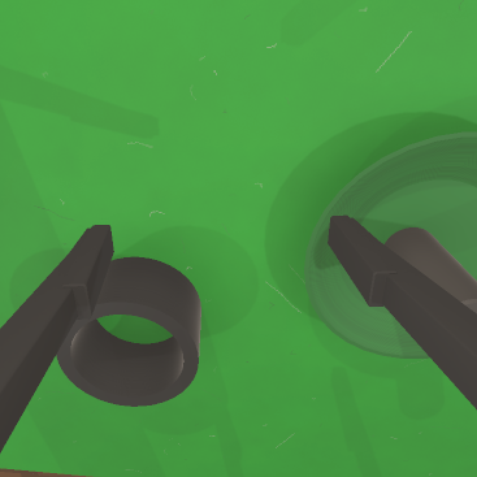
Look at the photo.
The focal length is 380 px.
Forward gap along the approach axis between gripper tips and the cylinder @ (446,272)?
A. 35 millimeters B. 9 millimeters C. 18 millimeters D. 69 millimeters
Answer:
A
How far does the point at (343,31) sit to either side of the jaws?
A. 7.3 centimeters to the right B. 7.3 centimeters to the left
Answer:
A
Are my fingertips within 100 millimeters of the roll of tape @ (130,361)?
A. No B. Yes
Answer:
A
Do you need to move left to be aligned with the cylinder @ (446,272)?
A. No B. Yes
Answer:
A
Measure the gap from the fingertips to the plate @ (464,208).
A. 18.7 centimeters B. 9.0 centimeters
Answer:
A
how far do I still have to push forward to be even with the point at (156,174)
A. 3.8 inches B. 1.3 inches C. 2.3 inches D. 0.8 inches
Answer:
A
